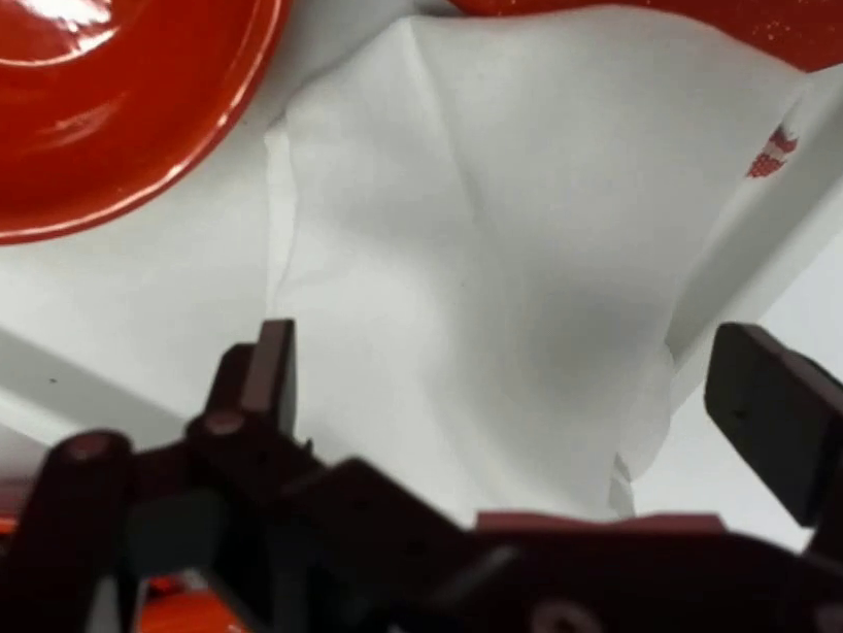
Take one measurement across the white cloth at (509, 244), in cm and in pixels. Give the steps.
True size ≈ 13.0 cm
Endpoints: (269, 150), (672, 308)
Size in the image = √((672 − 269)² + (308 − 150)²) = 433 px
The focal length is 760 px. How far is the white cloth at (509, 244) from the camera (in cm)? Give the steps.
Depth = focal length × true size ÷ size in the image = 760 × 13.0 ÷ 433 = 22.8 cm
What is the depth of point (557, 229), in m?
0.22
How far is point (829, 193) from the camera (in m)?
0.26
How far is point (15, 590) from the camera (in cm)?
8.1
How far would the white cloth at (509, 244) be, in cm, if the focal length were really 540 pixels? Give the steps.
Depth = focal length × true size ÷ size in the image = 540 × 13.0 ÷ 433 = 16.2 cm
